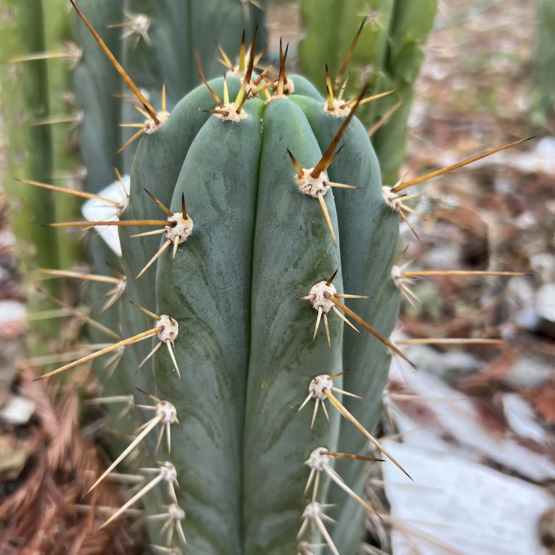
### Estimate depth: the white woolly areole @ (231, 113). Use metres.
~0.200 metres

### Now find how far the columnar cactus @ (252, 300) is from the white woolly areole @ (231, 113). Use metres.
~0.051 metres

### Given the spot at pixel (12, 62) and the spot at pixel (236, 328), return the one closer to the camera.
the spot at pixel (236, 328)

